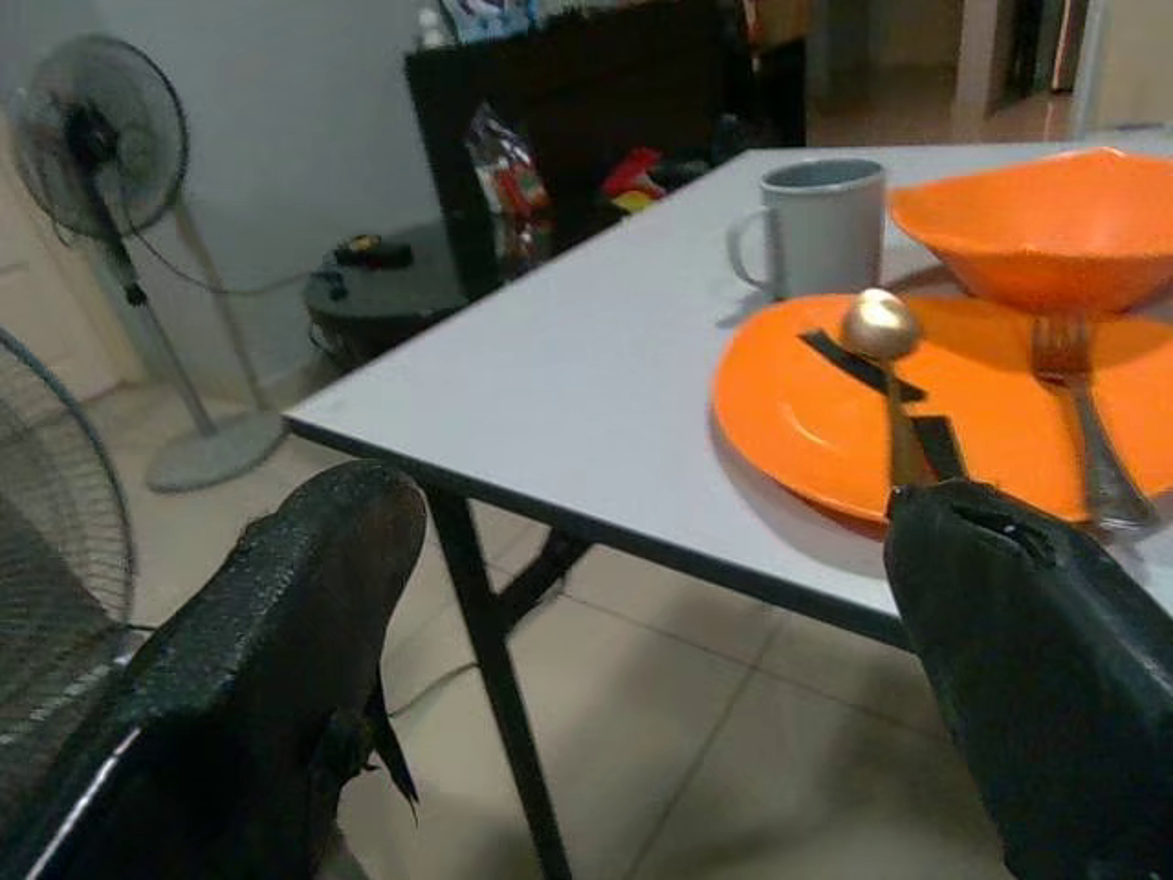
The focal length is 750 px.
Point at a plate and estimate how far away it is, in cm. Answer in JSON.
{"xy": [809, 426], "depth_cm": 38.3}
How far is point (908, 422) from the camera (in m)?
0.360
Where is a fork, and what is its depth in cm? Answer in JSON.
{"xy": [1060, 338], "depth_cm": 39.0}
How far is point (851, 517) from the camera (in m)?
0.313
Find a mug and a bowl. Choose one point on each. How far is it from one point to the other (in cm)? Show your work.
Mug: pixel (820, 209), depth: about 46.7 cm
Bowl: pixel (1069, 230), depth: about 49.5 cm
Gap in the image plane: about 17.5 cm
Depth gap = 49.5 - 46.7 = 2.8 cm
Distance = sqrt(gap in the image plane^2 + depth gap^2) = sqrt(17.5^2 + 2.8^2) = 17.7 cm
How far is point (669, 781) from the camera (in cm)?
95.3
